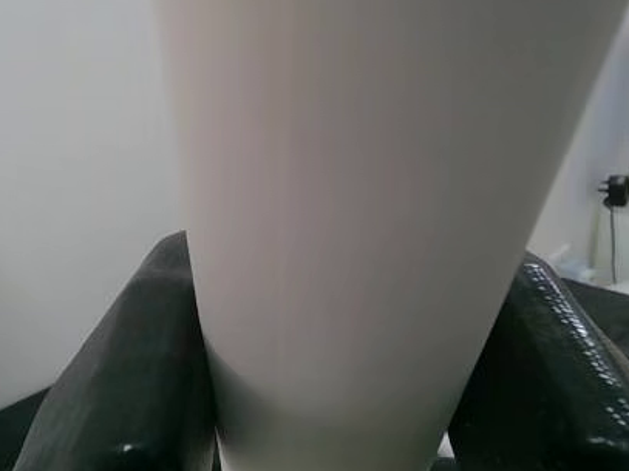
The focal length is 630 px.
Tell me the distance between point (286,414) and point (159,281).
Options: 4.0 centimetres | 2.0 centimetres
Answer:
2.0 centimetres
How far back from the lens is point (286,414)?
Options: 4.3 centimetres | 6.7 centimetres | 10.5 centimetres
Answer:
6.7 centimetres
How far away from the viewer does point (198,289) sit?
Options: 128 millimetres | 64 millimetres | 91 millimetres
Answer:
64 millimetres
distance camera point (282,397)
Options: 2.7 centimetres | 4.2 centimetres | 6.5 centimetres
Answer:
6.5 centimetres
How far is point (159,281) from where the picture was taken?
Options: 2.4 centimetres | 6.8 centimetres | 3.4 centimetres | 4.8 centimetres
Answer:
6.8 centimetres
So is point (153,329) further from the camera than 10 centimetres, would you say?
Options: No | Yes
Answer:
No
